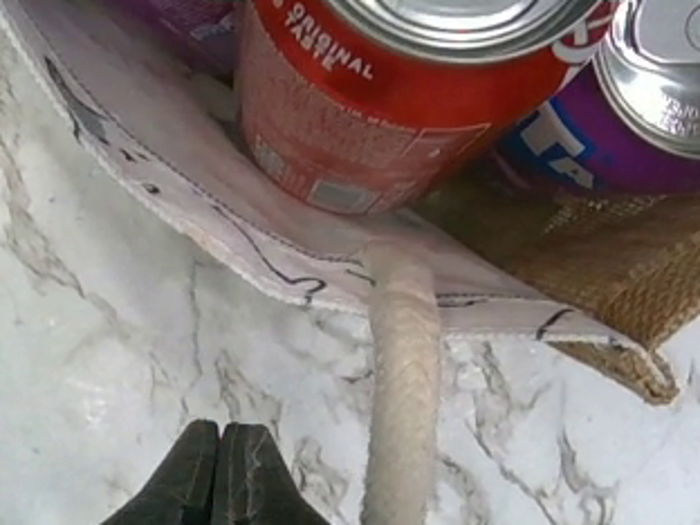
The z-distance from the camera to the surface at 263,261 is sixteen centimetres.
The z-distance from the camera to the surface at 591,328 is sixteen centimetres.
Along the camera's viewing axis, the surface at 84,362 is twenty-nine centimetres out.
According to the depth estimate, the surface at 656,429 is thirty-two centimetres from the camera.
